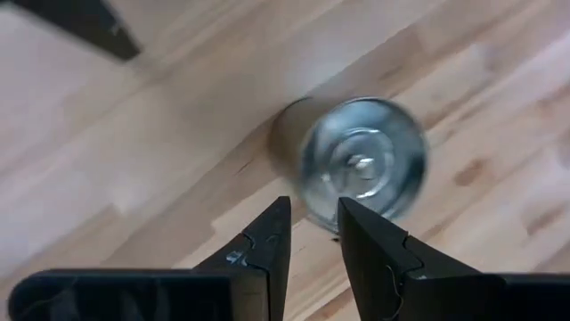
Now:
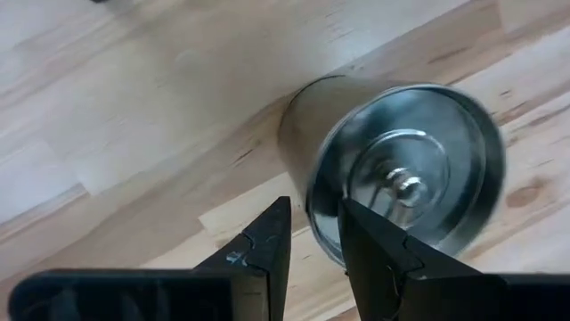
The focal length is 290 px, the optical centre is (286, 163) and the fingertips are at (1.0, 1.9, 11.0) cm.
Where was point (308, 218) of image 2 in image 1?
[303, 208]
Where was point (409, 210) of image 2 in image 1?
[368, 182]
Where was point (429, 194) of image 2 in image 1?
[381, 173]
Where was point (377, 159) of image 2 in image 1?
[342, 152]
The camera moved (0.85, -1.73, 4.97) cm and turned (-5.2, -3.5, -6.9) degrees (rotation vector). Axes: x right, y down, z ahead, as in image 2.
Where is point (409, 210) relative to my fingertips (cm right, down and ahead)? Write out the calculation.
In image 1: (368, 182)
Lens distortion: small
Corrected for the turn = (368, 182) rotated by (5.2, 3.5, 6.9) degrees = (386, 167)
Disparity in y = 167 - 210 = -43 px
Pixels from centre = 167 - 163 = 4 px
Depth = (focal length * move down - pixels from centre * move ahead) / disparity = (290 * (-1.73) - 4 * 4.97) / (-43) = (-501.7 - 19.88) / (-43) = -521.58 / (-43) = 12.1 cm
Right of the camera = (x - centre x) * depth / focal length = (409 - 286) * 12.1 / 290 = 5.1 cm
Down from the camera = (y - centre y) * depth / focal length = (210 - 163) * 12.1 / 290 = 2.0 cm
From the fingertips = (right, down, depth) - fingertips = (5.1, 2.0, 12.1) - (1.0, 1.9, 11.0) = (4.1, 0.1, 1.1) cm
Between the fingers? maybe
